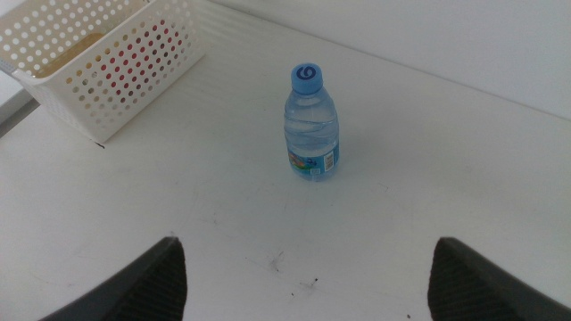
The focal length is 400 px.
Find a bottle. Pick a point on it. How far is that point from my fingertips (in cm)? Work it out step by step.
Where the fingertips would meet: pixel (304, 271), depth ≈ 11.9 cm
Bottle: pixel (310, 115), depth ≈ 43.5 cm
Ahead = object depth − fingertip depth = 43.5 − 11.9 = 31.6 cm
Right of the fingertips ≈ 2.5 cm
Down from the fingertips ≈ -8.3 cm
Straight-line distance = √(ahead² + right² + down²) = √(31.6² + 2.5² + (-8.3)²) = 32.8 cm
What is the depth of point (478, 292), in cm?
9.1
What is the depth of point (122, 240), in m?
0.501
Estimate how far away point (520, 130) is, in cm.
54.7
